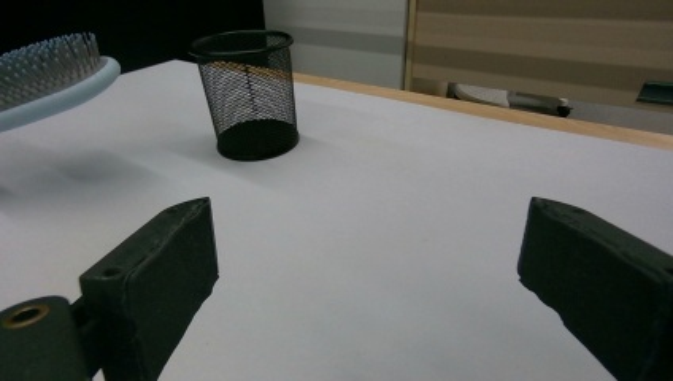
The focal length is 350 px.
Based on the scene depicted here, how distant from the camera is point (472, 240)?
22.3 cm

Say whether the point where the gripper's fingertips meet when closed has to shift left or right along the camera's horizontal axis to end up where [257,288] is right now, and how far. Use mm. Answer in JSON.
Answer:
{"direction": "left", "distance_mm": 53}

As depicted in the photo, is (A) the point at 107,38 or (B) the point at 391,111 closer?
(B) the point at 391,111

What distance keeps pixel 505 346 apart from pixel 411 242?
0.261 ft

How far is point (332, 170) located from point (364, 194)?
45 millimetres

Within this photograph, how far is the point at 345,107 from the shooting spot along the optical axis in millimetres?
425

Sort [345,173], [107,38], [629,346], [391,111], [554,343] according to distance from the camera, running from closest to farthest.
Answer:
1. [629,346]
2. [554,343]
3. [345,173]
4. [391,111]
5. [107,38]

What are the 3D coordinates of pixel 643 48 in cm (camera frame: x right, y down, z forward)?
(93.5, -43.0, 104.2)

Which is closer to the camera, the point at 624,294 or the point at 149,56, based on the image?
the point at 624,294

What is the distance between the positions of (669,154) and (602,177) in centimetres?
8.4

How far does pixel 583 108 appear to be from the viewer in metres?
1.743

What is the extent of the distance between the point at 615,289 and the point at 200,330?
0.562 ft

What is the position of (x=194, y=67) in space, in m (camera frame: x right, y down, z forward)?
(-0.250, -0.217, 0.608)

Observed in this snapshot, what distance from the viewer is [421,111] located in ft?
1.326

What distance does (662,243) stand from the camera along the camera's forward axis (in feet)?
0.698

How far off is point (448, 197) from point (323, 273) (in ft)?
0.388

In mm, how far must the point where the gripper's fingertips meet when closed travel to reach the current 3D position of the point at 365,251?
111

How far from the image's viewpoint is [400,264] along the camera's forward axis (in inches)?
8.19

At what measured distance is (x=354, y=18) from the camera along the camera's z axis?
145.8 centimetres

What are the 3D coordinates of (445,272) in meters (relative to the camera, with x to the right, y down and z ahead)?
(0.064, 0.048, 0.201)

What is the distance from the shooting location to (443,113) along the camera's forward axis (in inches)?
15.70

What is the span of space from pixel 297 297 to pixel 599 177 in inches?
10.20

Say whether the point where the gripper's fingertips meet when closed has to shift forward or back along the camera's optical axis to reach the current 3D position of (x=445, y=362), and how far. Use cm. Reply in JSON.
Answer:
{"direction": "forward", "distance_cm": 4.5}

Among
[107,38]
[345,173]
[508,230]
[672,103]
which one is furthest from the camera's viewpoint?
[107,38]

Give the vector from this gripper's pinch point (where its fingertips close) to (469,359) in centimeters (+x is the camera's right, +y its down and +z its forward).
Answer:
(5.3, 7.1, 4.5)

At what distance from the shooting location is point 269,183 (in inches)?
11.38

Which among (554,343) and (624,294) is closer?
(624,294)
